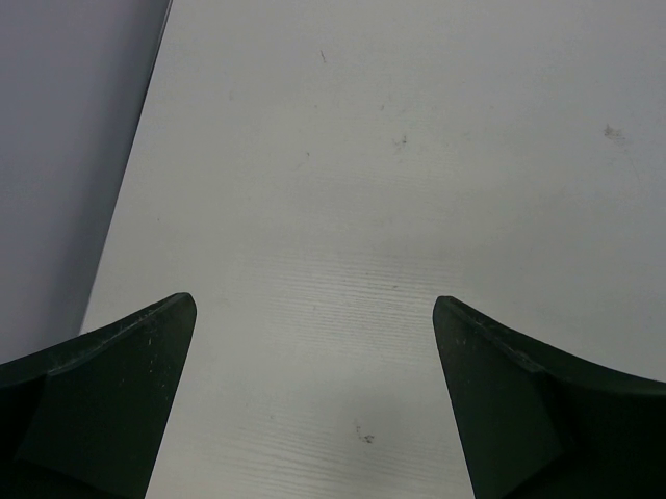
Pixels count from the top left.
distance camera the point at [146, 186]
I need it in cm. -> 42.3 cm
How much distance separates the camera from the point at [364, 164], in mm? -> 399 mm
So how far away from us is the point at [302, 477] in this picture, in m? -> 0.333 m
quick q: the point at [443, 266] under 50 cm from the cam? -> yes
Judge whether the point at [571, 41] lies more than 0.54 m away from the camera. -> no
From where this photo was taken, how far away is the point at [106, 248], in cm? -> 40.9 cm
